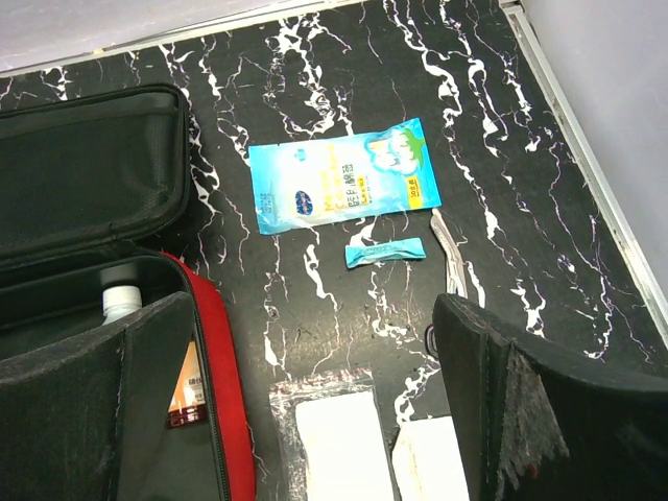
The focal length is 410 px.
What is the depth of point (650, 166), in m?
0.39
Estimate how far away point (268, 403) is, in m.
0.35
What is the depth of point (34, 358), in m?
0.09
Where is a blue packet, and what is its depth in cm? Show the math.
Location: (320, 182)
Edge pixels: (254, 191), (431, 161)
Apparent span = √((431 - 254)² + (191 - 161)²) = 180 px
Real span ≈ 17.7 cm
Depth = focal length × real span / apparent span = 410 × 17.7 / 180 = 40.3 cm
